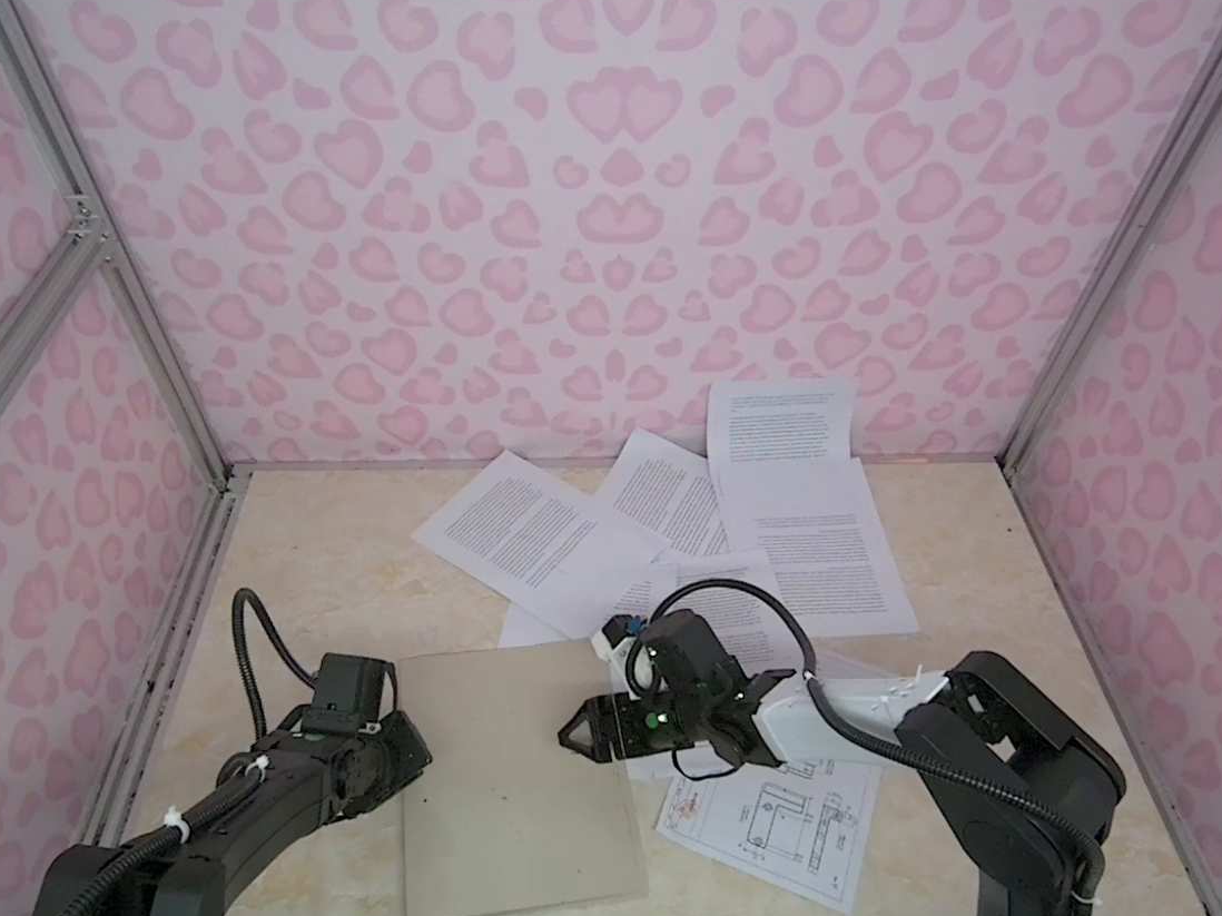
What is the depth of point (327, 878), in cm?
86.1
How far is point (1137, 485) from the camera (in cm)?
101.1
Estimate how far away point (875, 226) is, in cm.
98.8
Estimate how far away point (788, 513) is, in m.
1.176
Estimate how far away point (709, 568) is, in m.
1.110
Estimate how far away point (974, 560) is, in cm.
112.5
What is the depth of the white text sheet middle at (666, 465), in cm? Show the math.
Real size ≈ 14.0 cm
Edge pixels: (620, 455), (713, 475)
Size in pixels = sqrt((713 - 620)^2 + (475 - 455)^2) = 95 px
Focal length ≈ 830 px
Distance from the camera = focal length * real size / size in pixels = 830 * 14.0 / 95 = 122.3 cm
